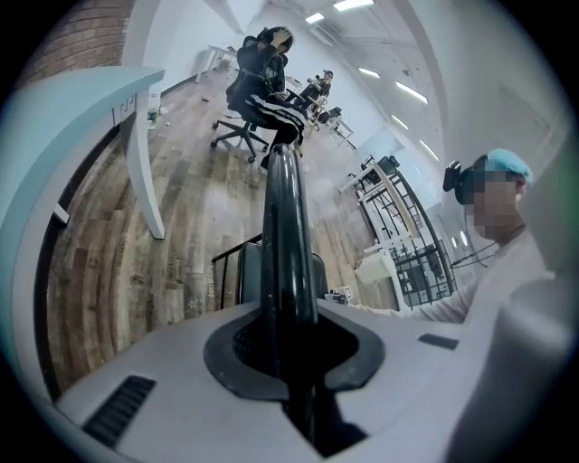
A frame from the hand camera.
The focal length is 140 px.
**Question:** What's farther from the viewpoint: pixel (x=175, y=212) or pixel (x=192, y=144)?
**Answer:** When pixel (x=175, y=212) and pixel (x=192, y=144) are compared by camera distance, the farther is pixel (x=192, y=144).

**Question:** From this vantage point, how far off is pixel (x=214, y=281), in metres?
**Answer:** By my estimate, pixel (x=214, y=281) is 0.691 m from the camera.

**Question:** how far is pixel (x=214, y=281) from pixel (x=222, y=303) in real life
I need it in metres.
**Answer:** The distance from pixel (x=222, y=303) to pixel (x=214, y=281) is 0.127 m.

